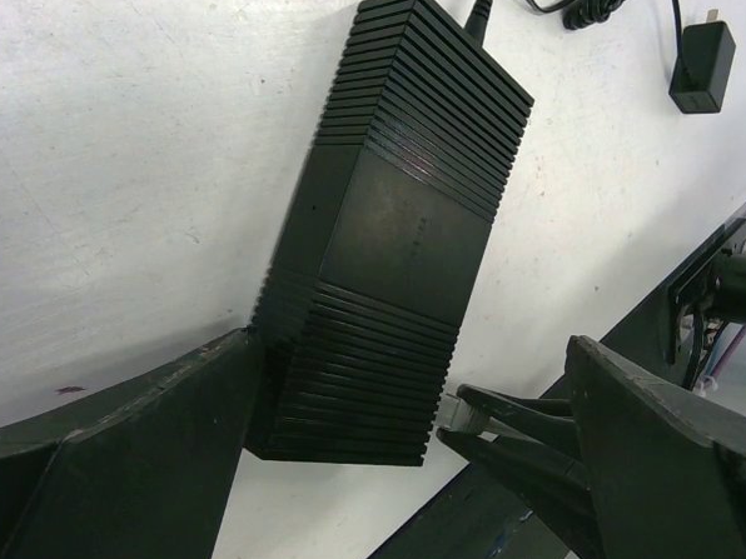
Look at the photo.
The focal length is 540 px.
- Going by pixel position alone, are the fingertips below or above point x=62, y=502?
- above
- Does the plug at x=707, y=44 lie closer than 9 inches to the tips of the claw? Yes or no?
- no
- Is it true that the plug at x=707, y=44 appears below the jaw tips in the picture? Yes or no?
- no
